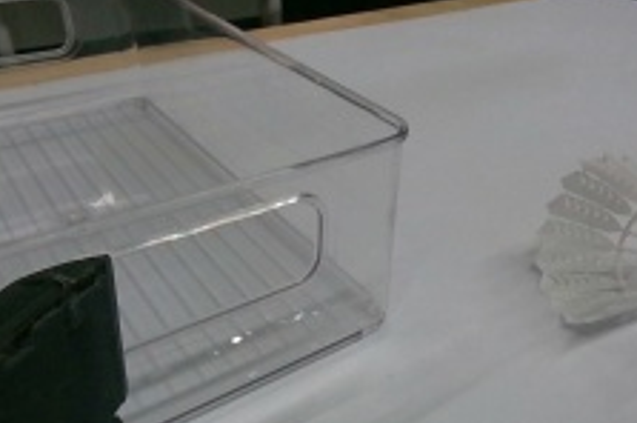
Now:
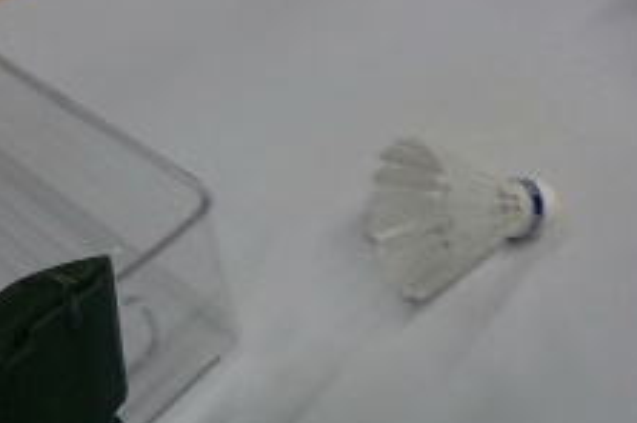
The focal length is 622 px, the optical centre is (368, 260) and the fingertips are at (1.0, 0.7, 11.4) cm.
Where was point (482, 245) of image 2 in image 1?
out of view
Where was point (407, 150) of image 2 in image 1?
[593, 177]
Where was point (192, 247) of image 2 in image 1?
[377, 175]
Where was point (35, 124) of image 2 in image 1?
[243, 100]
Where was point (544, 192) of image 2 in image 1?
out of view
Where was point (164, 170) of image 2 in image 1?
[364, 108]
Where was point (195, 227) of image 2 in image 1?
[382, 150]
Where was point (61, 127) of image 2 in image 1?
[269, 94]
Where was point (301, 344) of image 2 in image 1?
[448, 344]
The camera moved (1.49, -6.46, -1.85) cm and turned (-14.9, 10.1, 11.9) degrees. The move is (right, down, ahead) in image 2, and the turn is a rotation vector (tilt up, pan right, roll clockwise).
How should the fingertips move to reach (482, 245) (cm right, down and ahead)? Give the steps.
Match in image 1: out of view, so can't triangulate
Depth: about 26.6 cm
Right of the camera = (x - centre x) * depth / focal length = (482 - 368) * 26.6 / 622 = 4.9 cm
Down from the camera = (y - centre y) * depth / focal length = (245 - 260) * 26.6 / 622 = -0.6 cm
From the fingertips = (right, down, depth) - fingertips = (4.9, -0.6, 26.6) - (1.0, 0.7, 11.4) = (3.9, -1.3, 15.2) cm
Between the fingers? no
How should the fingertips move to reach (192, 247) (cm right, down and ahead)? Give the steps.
Match in image 1: (377, 175)
Lens distortion: small
With the camera's turn undone = (377, 175) rotated by (14.9, -10.1, -11.9) degrees = (226, 10)
Parallax in y = 10 - 247 = -237 px
Pixels from centre = 10 - 260 = -250 px
Depth = (focal length * move down - pixels from centre * move ahead) / parallax = (622 * (-6.46) - (-250) * (-1.85)) / (-237) = (-4018.12 - 462.5) / (-237) = -4480.62 / (-237) = 18.9 cm
Right of the camera = (x - centre x) * depth / focal length = (192 - 368) * 18.9 / 622 = -5.3 cm
Down from the camera = (y - centre y) * depth / focal length = (247 - 260) * 18.9 / 622 = -0.4 cm
From the fingertips = (right, down, depth) - fingertips = (-5.3, -0.4, 18.9) - (1.0, 0.7, 11.4) = (-6.3, -1.1, 7.5) cm
Between the fingers? no
